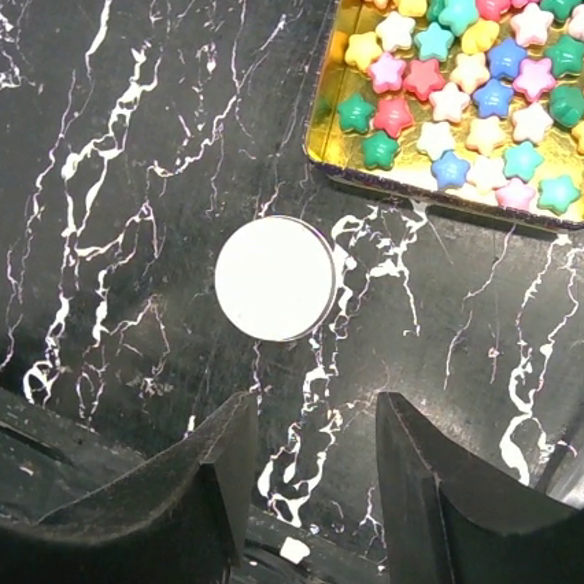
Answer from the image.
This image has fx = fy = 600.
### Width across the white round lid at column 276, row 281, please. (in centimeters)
Maybe 8.4 centimeters.

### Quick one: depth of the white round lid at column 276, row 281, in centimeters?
The white round lid at column 276, row 281 sits about 39.7 centimeters away.

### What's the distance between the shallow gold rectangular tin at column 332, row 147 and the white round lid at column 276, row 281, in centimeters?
roughly 9.4 centimeters

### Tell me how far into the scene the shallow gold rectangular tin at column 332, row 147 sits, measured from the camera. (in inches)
15.1 inches from the camera.

